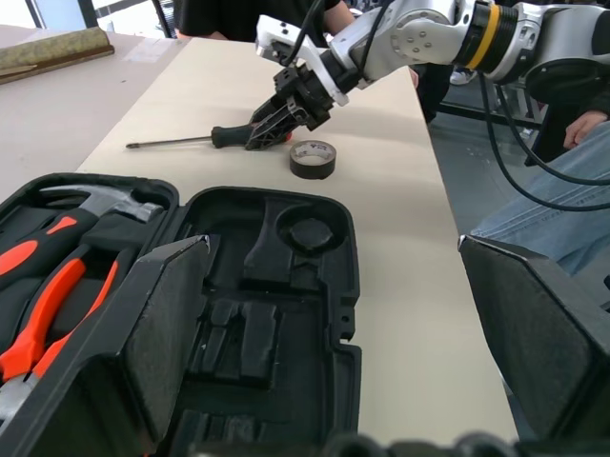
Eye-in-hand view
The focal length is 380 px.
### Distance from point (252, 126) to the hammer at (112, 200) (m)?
0.179 m

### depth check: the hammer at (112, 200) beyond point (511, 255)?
Yes

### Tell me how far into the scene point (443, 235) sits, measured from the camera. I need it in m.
0.343 m

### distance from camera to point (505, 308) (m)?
0.080 m

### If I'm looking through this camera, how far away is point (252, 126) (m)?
0.431 m

